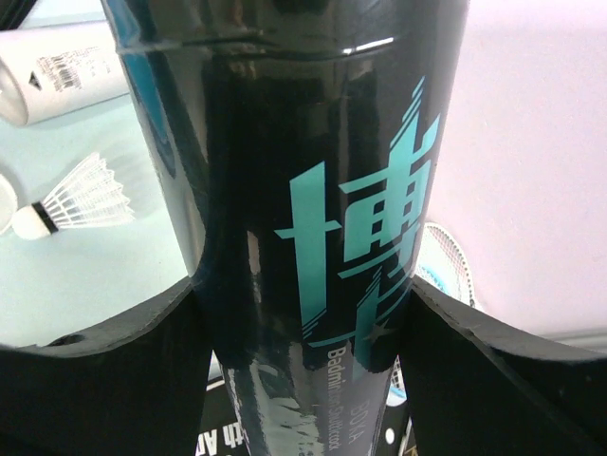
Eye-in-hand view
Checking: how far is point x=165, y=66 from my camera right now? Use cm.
The camera is 6.0 cm from point x=165, y=66.
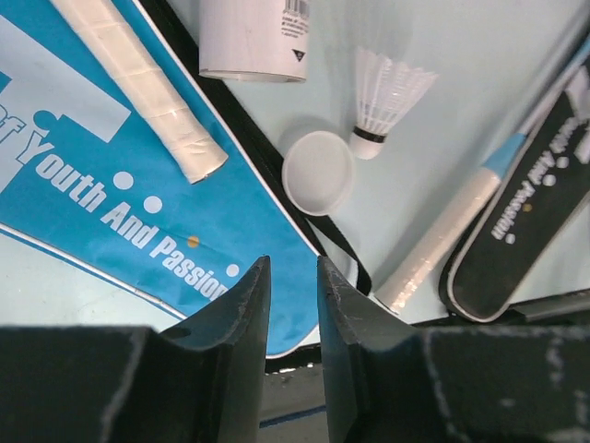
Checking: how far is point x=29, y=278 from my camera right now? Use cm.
The camera is 24.0 cm from point x=29, y=278.
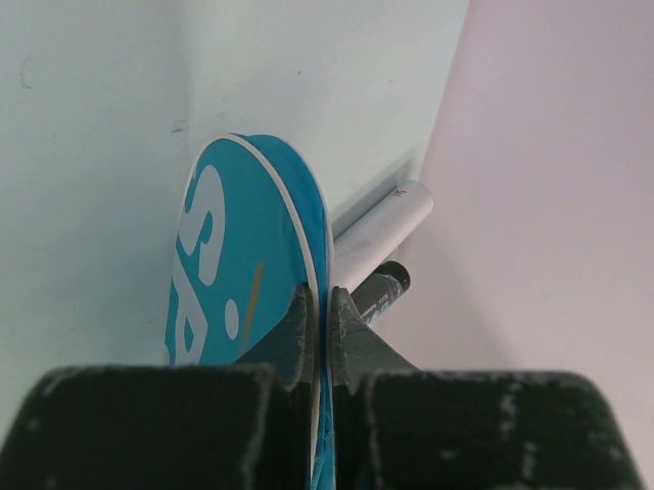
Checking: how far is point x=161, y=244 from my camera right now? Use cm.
The camera is 31.5 cm from point x=161, y=244.
